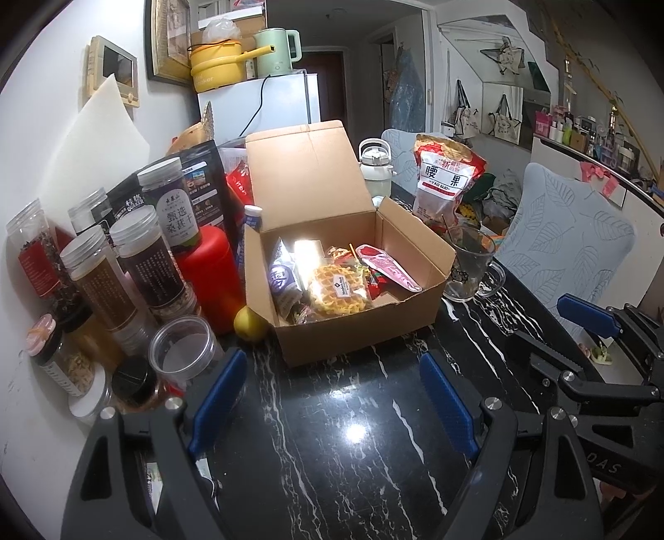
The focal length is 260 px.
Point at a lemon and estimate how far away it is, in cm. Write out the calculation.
Location: (250, 324)
Edge pixels: (235, 316), (265, 338)
Size in the image = √((265 - 235)² + (338 - 316)²) = 37 px
True size ≈ 5.3 cm
Depth = focal length · true size / size in the image = 260 · 5.3 / 37 = 37.2 cm
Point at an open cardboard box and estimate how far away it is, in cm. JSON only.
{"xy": [356, 332], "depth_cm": 31.4}
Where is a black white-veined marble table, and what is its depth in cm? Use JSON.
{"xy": [353, 448], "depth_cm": 24.1}
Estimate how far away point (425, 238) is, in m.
0.36
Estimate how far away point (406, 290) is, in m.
0.43
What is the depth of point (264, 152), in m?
0.48
